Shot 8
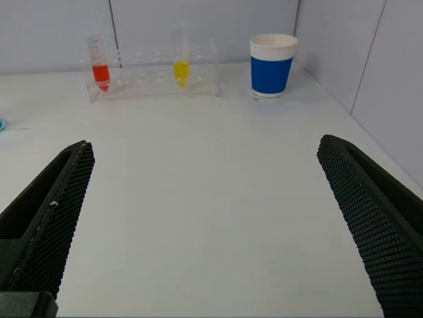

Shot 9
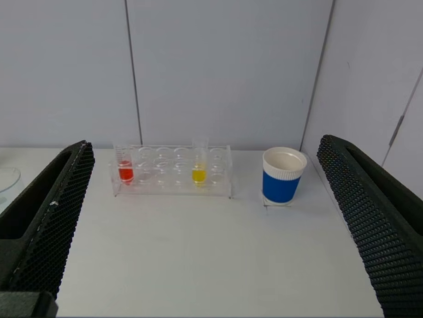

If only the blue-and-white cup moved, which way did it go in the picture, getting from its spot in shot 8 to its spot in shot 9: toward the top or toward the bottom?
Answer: toward the bottom
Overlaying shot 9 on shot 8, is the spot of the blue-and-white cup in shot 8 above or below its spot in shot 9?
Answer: above
